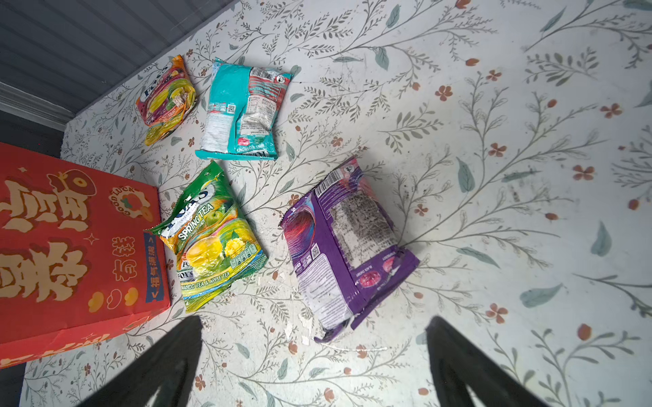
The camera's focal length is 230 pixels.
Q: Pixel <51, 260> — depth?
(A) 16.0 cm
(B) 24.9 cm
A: (B) 24.9 cm
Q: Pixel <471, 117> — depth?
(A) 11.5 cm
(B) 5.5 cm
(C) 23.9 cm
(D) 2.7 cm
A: (C) 23.9 cm
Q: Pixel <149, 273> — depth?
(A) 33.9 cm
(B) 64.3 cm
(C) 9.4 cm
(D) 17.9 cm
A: (A) 33.9 cm
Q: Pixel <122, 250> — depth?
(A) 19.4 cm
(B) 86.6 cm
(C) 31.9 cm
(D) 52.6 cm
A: (C) 31.9 cm
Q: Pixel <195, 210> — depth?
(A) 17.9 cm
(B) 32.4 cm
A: (B) 32.4 cm
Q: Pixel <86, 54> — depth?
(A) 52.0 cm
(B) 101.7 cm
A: (A) 52.0 cm
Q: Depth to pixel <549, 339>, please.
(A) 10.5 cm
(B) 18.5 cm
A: (B) 18.5 cm
